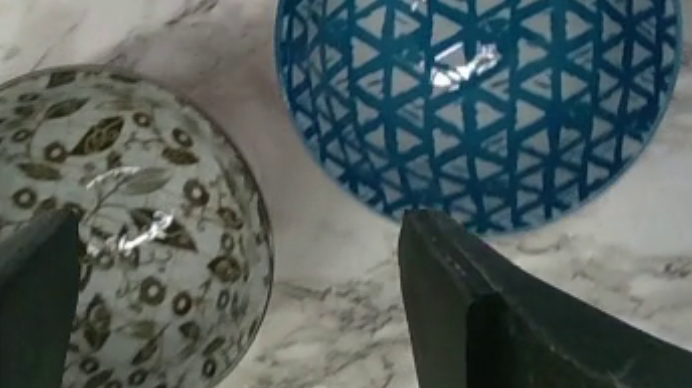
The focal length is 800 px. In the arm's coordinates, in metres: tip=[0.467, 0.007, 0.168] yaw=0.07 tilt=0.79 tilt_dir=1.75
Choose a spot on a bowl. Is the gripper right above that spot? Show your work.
Bowl: pixel (479, 25)
Going straight down, the gripper lands at: (295, 136)
Error right in the image ≈ 0.064 m
Error up in the image ≈ 0.041 m
Image right, in the arm's axes = (cos(yaw), sin(yaw)) = (cos(0.07), sin(0.07)) = (0.998, 0.070)
Image up, in the arm's axes = (-sin(yaw), cos(yaw)) = (-0.070, 0.998)
Move = error right × image right + error up × image up = 0.064 × (0.998, 0.070) + 0.041 × (-0.070, 0.998) = (0.061, 0.045) m
New position = tip + move = (0.467, 0.007) + (0.061, 0.045) = (0.528, 0.052) m
Distance to move = √(0.061² + 0.045²) = 0.076 m
Lined up (within 0.02 m)? 0.076 ≥ 0.02, so no
